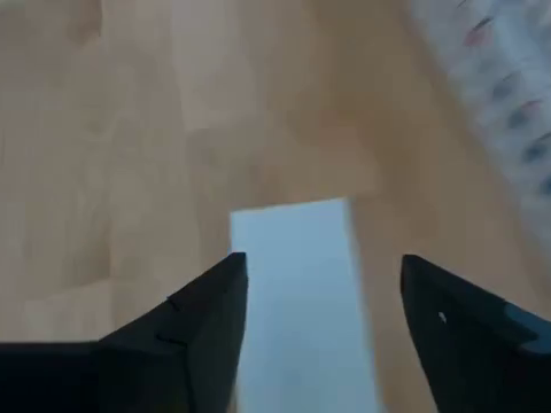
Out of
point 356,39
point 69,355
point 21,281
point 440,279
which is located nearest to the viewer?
point 69,355

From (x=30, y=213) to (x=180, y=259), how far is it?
0.09 metres

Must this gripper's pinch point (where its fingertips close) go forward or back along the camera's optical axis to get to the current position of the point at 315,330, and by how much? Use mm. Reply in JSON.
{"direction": "forward", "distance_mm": 28}

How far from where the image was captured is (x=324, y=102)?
18.9 centimetres

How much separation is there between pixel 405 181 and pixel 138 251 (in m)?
0.12

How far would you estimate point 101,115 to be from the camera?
21.7 centimetres

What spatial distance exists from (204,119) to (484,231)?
0.469ft

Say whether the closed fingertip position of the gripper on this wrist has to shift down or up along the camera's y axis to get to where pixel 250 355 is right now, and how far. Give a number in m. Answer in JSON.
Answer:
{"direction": "down", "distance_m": 0.035}

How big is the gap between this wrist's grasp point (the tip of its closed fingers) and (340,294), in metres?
0.04

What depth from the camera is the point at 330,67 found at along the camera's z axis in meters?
0.20

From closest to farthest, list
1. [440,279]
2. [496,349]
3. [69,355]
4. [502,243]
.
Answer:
[69,355] → [496,349] → [440,279] → [502,243]

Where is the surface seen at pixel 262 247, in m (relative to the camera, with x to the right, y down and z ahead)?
(-0.005, 0.017, 0.156)

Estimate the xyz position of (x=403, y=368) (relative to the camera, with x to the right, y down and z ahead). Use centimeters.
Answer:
(4.5, 5.6, 12.7)

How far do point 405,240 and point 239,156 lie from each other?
3.41 inches

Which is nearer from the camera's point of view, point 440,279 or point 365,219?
point 440,279

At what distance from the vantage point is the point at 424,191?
0.513ft

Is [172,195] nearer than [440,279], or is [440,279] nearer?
[440,279]

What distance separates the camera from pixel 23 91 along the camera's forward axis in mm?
243

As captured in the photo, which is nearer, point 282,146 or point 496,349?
point 496,349

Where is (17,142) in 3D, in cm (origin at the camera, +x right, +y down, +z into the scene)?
(-15.2, -3.8, 22.1)

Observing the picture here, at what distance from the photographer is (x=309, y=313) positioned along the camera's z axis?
14.0cm

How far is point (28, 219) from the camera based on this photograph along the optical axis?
0.621 feet

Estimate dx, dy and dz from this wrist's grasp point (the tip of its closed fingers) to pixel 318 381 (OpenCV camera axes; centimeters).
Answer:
(0.2, 4.2, 2.0)

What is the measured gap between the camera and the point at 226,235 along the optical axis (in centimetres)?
16.2

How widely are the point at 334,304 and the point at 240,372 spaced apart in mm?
42

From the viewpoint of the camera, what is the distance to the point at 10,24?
11.20 inches

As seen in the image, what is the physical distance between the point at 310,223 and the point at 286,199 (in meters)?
0.02
